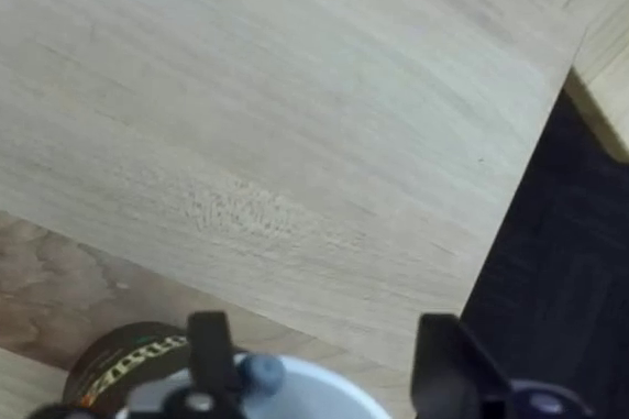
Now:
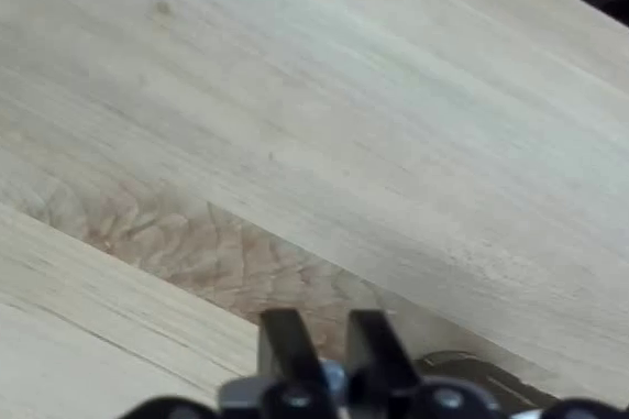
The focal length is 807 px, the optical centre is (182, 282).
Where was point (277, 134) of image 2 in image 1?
out of view
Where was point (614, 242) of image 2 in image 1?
[394, 172]
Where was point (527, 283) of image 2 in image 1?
[296, 233]
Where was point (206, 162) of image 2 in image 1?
out of view
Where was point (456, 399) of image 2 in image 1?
on the gripper
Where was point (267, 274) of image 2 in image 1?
out of view
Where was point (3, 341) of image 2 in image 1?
out of view
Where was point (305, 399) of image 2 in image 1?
on the gripper
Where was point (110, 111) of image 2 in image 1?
out of view
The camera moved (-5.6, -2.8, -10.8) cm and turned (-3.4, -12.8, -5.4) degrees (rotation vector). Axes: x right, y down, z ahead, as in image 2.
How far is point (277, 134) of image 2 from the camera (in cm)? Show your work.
Same point in image 1: out of view, so can't triangulate
Depth ≈ 36.0 cm
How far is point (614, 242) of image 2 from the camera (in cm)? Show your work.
Same point in image 1: (394, 172)
Lens distortion: small
Corrected for the turn = (394, 172) rotated by (3.4, 12.8, 5.4) degrees = (619, 142)
Parallax in y = 142 - 242 = -100 px
Pixels from centre = 142 - 282 = -140 px
Depth = (focal length · move down - pixels from centre · move ahead) / parallax = (807 · (-2.8) - (-140) · (-10.8)) / (-100) = (-2259.6 - 1512) / (-100) = -3771.6 / (-100) = 37.7 cm
